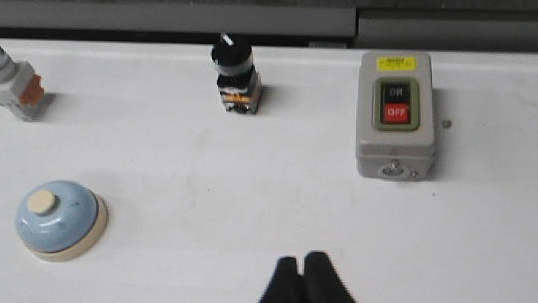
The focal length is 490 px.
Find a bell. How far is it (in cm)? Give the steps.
Location: (61, 220)
Endpoints: (32, 191), (89, 248)
Apparent span = sqrt((89 - 32)^2 + (248 - 191)^2) = 81 px
Real span: about 6.0 cm
Depth = focal length * real span / apparent span = 490 * 6.0 / 81 = 36.3 cm
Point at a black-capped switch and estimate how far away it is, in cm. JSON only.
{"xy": [235, 73], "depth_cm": 41.1}
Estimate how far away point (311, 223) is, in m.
0.387
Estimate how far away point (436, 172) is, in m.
0.403
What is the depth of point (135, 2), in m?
0.470
